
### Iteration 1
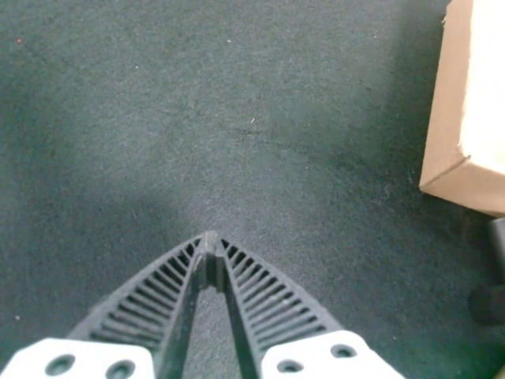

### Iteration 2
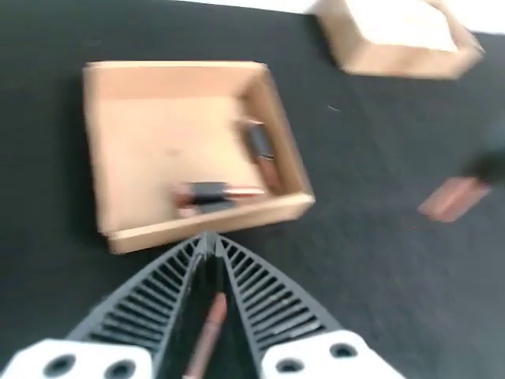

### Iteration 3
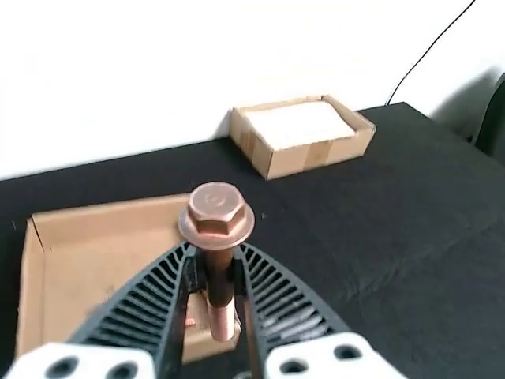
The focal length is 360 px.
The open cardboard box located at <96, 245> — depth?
334 mm.
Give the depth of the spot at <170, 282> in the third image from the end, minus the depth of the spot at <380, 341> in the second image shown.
-185 mm.
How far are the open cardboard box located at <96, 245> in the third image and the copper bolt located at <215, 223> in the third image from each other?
271 mm.
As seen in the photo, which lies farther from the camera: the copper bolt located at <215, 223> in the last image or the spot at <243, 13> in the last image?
The spot at <243, 13> in the last image.
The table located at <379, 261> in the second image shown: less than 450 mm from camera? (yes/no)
Yes.
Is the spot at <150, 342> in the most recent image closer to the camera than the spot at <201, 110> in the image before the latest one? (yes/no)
Yes.
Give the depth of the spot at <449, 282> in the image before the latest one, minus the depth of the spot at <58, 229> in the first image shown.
159 mm.
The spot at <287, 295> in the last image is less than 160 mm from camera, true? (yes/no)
Yes.
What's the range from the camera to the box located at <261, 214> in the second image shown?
267 mm.
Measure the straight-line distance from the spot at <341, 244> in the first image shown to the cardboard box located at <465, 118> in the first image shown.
78 mm.
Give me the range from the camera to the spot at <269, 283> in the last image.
100 mm.
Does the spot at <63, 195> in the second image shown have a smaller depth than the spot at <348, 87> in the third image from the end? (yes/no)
No.
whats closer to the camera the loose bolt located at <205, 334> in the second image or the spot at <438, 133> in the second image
The loose bolt located at <205, 334> in the second image.
